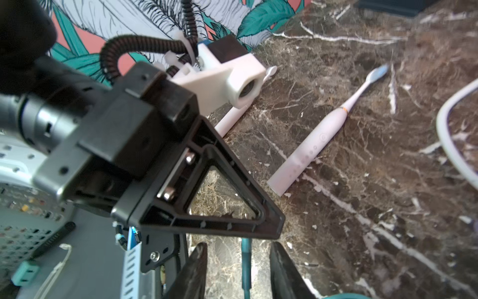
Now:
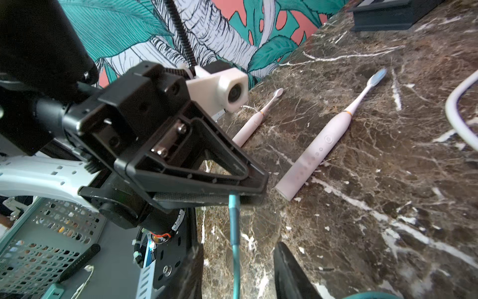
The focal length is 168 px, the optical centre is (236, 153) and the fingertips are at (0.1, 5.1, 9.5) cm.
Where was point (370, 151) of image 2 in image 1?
[361, 153]
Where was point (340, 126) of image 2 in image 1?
[335, 124]
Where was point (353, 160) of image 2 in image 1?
[344, 161]
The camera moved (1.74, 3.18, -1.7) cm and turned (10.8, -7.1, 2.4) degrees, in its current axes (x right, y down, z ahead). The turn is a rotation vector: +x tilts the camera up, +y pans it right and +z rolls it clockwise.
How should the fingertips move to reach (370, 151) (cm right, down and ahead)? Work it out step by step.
Match in image 1: (361, 153)
Lens distortion: small
Without the rotation = (361, 153) rotated by (-10.8, 7.1, -2.4) degrees = (400, 180)
Disparity in x = 400 - 370 = 30 px
Pixels from centre = 400 - 236 = 164 px
Depth = (focal length * move right - pixels from centre * move ahead) / disparity = (168 * 1.74 - 164 * (-1.7)) / 30 = (292.32 - (-278.8)) / 30 = 571.12 / 30 = 19.0 cm
Right of the camera = (x - centre x) * depth / focal length = (370 - 236) * 19.0 / 168 = 15.2 cm
Down from the camera = (y - centre y) * depth / focal length = (151 - 153) * 19.0 / 168 = -0.2 cm
Offset = (right, down, depth) - fingertips = (15.2, -0.2, 19.0) - (0.1, 5.1, 9.5) = (15.1, -5.3, 9.5) cm
Between the fingers? no
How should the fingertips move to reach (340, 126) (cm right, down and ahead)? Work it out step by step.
Match in image 1: (335, 124)
Lens distortion: small
Without the rotation = (335, 124) rotated by (-10.8, 7.1, -2.4) degrees = (363, 150)
Disparity in y = 150 - 126 = 24 px
Pixels from centre = 150 - 153 = -3 px
Depth = (focal length * move down - pixels from centre * move ahead) / disparity = (168 * 3.18 - (-3) * (-1.7)) / 24 = (534.24 - 5.1) / 24 = 529.14 / 24 = 22.0 cm
Right of the camera ~ 13.6 cm
Down from the camera ~ -3.3 cm
Offset = (right, down, depth) - fingertips = (13.6, -3.3, 22.0) - (0.1, 5.1, 9.5) = (13.5, -8.4, 12.5) cm
Between the fingers? no
